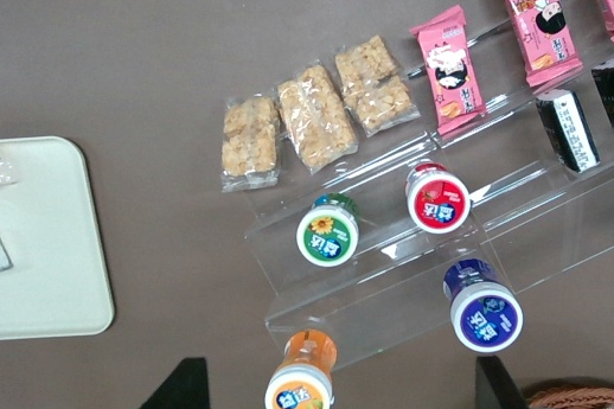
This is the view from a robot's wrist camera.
> Tell me the sideways offset of the green gum relative to the end effector. [inches]
left by 1.4 inches
> Tell me the sideways offset of the red-lidded bottle relative to the end effector. [inches]
right by 2.5 inches
> vertical gripper-frame offset to the red-lidded bottle? [inches]
up by 0.9 inches
> How far forward is the green gum, measured from the fingertips along where the gripper points? [inches]
around 10.2 inches
